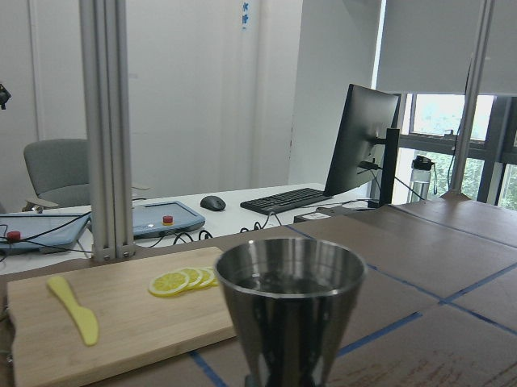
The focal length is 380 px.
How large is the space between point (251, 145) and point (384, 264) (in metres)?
2.151

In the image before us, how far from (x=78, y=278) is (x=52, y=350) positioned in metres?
0.170

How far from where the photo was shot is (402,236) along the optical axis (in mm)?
886

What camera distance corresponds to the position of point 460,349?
0.472m

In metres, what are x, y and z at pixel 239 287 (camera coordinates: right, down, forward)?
(-0.005, 0.026, 0.105)

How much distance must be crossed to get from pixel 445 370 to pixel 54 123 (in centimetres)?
242.4

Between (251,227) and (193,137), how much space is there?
71.20 inches

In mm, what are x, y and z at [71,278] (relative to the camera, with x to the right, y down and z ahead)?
(-272, 121, 543)

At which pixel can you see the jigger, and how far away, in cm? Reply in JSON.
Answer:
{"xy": [292, 315], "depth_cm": 10.3}

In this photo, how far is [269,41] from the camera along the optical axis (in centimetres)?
254.2

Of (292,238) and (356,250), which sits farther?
(356,250)

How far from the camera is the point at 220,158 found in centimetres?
305.4

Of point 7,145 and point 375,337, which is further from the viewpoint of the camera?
point 7,145

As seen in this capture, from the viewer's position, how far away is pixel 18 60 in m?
2.079

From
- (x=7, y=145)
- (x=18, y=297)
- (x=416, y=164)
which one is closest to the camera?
(x=18, y=297)

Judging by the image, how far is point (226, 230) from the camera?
3.749ft

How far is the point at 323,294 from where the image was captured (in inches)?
4.04

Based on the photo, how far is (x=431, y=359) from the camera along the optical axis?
1.479 feet
